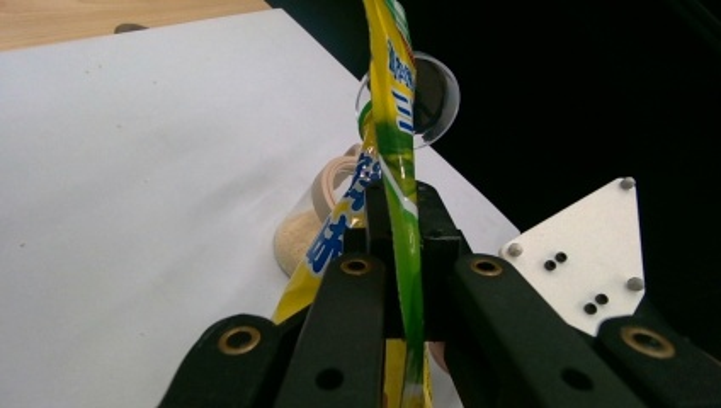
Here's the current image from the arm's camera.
Along the camera's viewing axis, the point at (x=446, y=106) is 29 cm out.
Going straight from the point at (x=322, y=39) to the point at (x=170, y=187) covers 42 cm.
The point at (x=322, y=39) appears at a camera distance of 62 cm.
